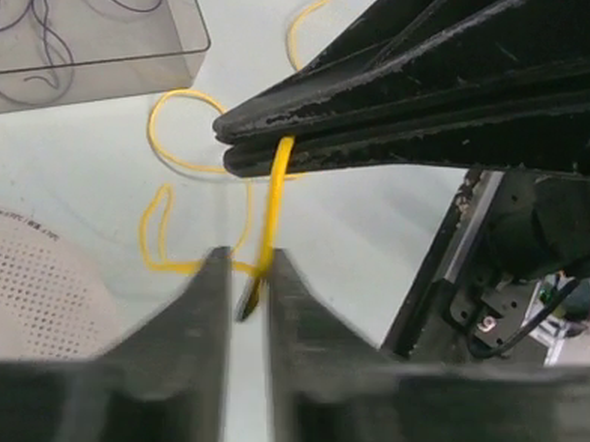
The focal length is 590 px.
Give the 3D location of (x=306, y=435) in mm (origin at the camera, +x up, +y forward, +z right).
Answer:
(-17, 49, 1)

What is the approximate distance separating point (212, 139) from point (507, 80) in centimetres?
40.6

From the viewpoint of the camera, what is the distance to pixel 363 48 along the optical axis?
150mm

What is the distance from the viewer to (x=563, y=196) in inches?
18.41

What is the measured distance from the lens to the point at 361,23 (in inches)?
6.07

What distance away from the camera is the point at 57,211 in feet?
1.422

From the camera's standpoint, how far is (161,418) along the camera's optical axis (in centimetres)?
4.7

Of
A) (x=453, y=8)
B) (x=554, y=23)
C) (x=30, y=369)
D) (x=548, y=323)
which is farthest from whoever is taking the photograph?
(x=548, y=323)

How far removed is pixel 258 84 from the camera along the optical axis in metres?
0.537

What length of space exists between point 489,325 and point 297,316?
46.7cm

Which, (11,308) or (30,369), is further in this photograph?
(11,308)

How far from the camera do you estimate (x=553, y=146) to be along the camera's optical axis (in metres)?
0.117

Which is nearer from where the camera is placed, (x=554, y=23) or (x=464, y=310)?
(x=554, y=23)

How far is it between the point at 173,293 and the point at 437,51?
1.196 feet

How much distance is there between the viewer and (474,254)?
54.9 cm

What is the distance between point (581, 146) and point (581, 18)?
0.024m

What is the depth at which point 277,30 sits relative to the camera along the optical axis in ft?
1.854

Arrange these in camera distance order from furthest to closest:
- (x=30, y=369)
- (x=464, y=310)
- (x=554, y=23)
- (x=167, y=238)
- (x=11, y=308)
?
(x=464, y=310), (x=167, y=238), (x=11, y=308), (x=554, y=23), (x=30, y=369)

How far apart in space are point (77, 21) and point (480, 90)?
0.456 meters

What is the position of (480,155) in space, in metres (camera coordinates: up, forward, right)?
(0.014, 0.122, 0.038)

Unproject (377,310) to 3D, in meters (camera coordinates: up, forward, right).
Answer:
(-0.075, 0.510, 0.069)
